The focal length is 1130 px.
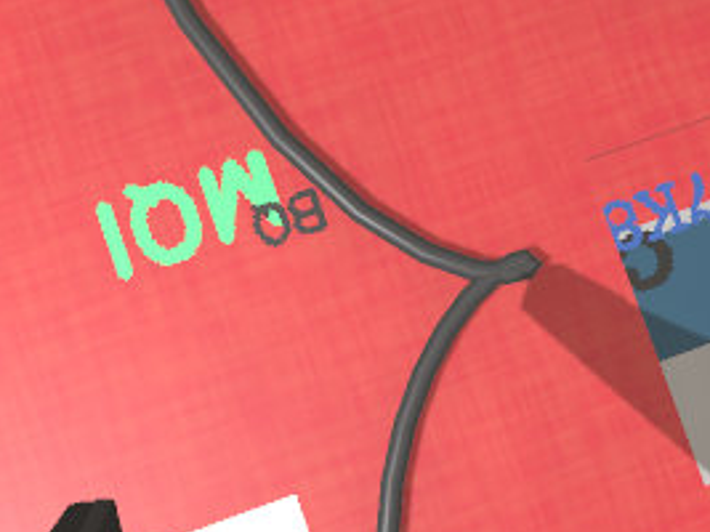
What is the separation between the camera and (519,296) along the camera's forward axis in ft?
0.80

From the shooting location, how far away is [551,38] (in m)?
0.25

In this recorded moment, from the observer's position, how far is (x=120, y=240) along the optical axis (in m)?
0.25

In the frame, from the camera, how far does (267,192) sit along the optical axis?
250 millimetres

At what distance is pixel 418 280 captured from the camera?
24.5 cm
